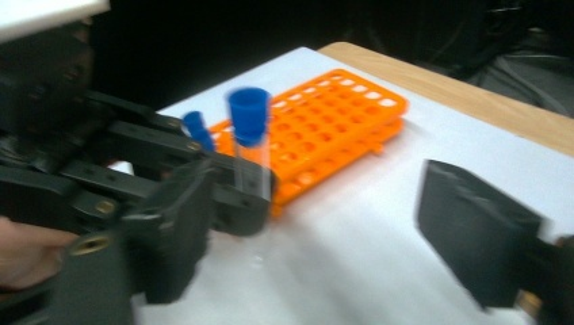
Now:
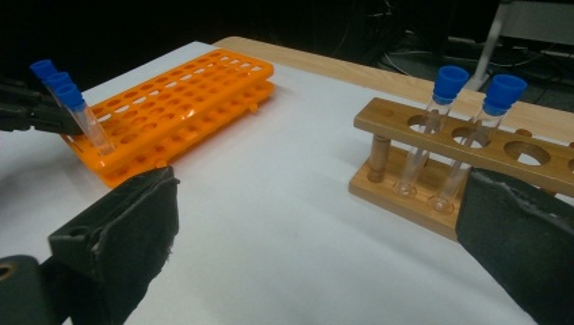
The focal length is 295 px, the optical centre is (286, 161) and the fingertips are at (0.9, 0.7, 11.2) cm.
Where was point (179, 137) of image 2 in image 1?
[296, 180]
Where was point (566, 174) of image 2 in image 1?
out of view
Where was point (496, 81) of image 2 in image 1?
out of view
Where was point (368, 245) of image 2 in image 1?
out of view
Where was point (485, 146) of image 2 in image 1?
out of view
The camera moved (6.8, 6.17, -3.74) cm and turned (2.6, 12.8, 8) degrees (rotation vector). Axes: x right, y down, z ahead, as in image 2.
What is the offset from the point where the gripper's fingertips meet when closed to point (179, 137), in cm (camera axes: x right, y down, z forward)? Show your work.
In image 1: (296, 180)
Lens distortion: small
Corrected for the turn = (296, 180) rotated by (-2.6, -12.8, -8) degrees = (233, 197)
Shift in y = 197 - 137 = 60 px
Pixels from centre = 197 - 161 = 36 px
Depth = (focal length * move down - pixels from centre * move ahead) / shift = (295 * 6.17 - 36 * (-3.74)) / 60 = (1820.15 - (-134.64)) / 60 = 1954.79 / 60 = 32.6 cm
Right of the camera = (x - centre x) * depth / focal length = (179 - 286) * 32.6 / 295 = -11.8 cm
Down from the camera = (y - centre y) * depth / focal length = (137 - 161) * 32.6 / 295 = -2.7 cm
Offset = (right, down, depth) - fingertips = (-11.8, -2.7, 32.6) - (0.9, 0.7, 11.2) = (-12.7, -3.4, 21.4) cm
Would closing now pinch that exact spot? no
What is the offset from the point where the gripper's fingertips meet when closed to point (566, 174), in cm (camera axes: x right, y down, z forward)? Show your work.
In image 1: out of view, so can't triangulate
Depth ~ 16.0 cm
Right of the camera = (x - centre x) * depth / focal length = (566 - 286) * 16.0 / 295 = 15.2 cm
Down from the camera = (y - centre y) * depth / focal length = (174 - 161) * 16.0 / 295 = 0.7 cm
Offset = (right, down, depth) - fingertips = (15.2, 0.7, 16.0) - (0.9, 0.7, 11.2) = (14.3, 0.0, 4.8) cm
Would closing now pinch that exact spot? no
